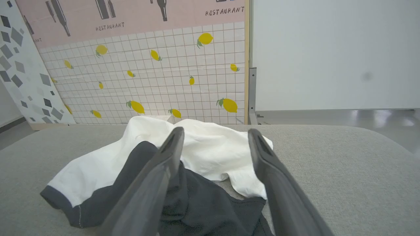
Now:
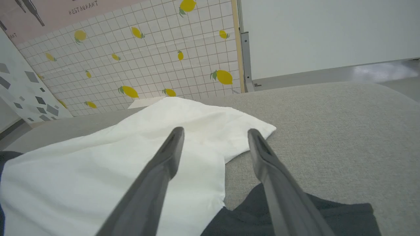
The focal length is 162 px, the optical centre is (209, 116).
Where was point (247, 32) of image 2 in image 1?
[255, 68]
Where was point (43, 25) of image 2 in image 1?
[69, 35]
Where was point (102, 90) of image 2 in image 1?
[110, 102]
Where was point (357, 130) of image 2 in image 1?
[356, 175]
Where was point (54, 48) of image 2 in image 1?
[74, 57]
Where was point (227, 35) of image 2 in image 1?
[238, 69]
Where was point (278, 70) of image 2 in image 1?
[281, 105]
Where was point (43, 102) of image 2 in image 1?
[50, 105]
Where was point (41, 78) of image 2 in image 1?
[54, 82]
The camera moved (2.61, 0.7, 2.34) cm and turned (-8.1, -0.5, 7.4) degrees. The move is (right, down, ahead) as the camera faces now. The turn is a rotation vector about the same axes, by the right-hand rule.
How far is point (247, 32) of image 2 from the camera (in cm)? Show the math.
Same point in image 1: (255, 68)
Lens distortion: small
Corrected for the turn = (255, 68) rotated by (8.1, 0.5, -7.4) degrees = (251, 36)
Parallax in x = 251 - 247 = 4 px, too small to triangulate
Depth by eye ~ 89.0 cm
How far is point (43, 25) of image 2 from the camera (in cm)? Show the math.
Same point in image 1: (69, 35)
Lens distortion: too large to triangulate
Depth by eye ~ 80.9 cm
